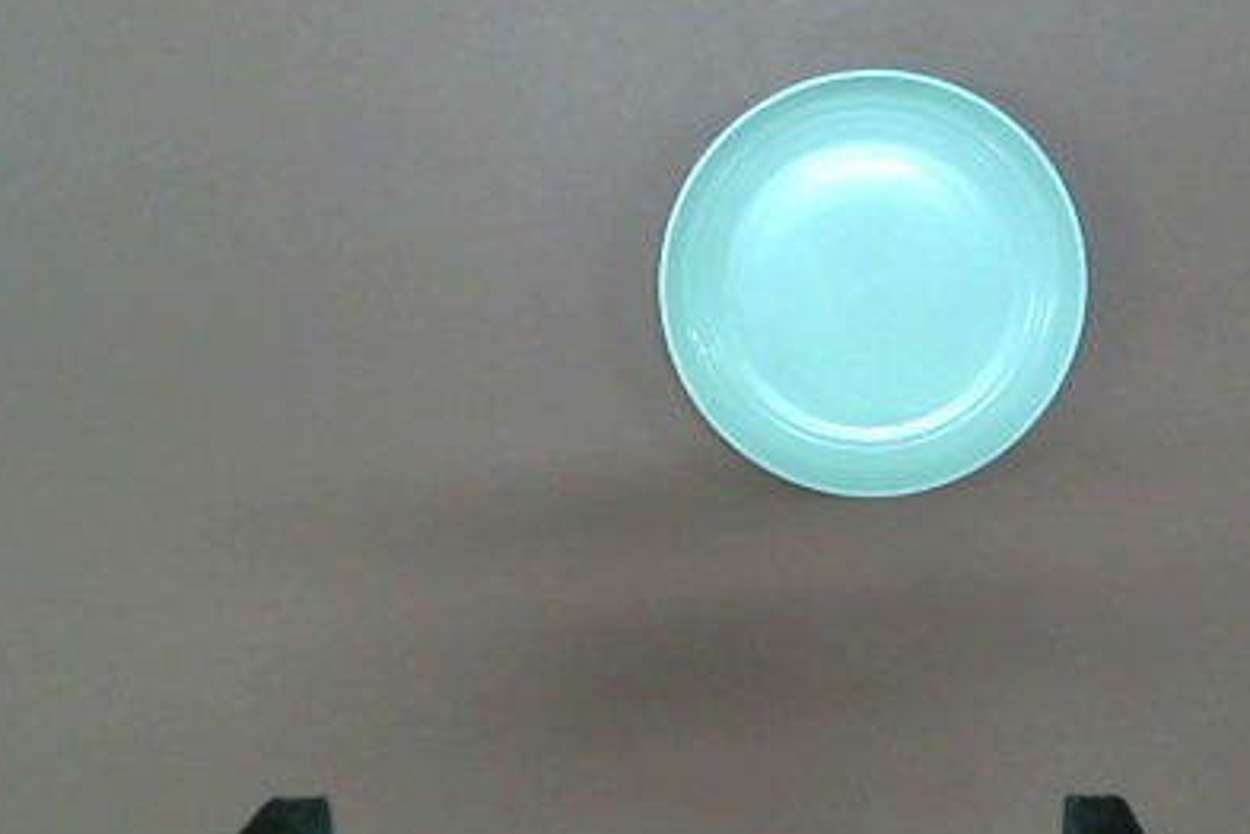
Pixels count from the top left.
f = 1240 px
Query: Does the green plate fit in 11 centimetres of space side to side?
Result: nope
